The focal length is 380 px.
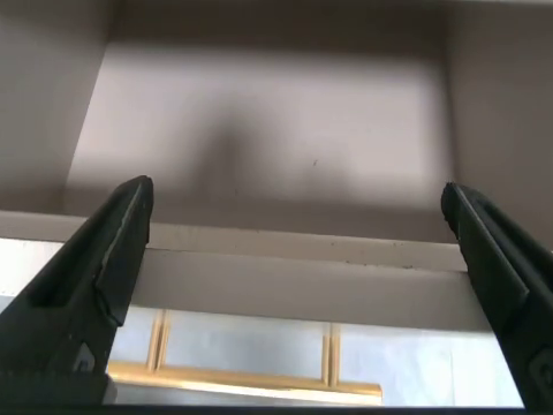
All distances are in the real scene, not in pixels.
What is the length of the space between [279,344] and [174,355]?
162 mm

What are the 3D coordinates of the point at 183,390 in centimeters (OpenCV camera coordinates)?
(-13.7, 27.0, 55.5)

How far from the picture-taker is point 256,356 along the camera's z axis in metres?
0.571

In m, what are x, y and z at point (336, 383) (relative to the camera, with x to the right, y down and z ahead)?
(0.089, 0.259, 0.555)

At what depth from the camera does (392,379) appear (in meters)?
0.558

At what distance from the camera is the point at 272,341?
0.579m

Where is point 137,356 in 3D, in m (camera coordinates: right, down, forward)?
(-0.213, 0.229, 0.575)

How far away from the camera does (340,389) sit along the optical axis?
1.807 ft

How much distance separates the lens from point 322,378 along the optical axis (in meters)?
0.561

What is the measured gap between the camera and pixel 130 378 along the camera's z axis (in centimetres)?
55.3

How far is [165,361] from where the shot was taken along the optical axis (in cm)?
57.4

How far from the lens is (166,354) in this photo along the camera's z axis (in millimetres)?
578

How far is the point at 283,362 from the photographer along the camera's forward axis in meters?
0.572
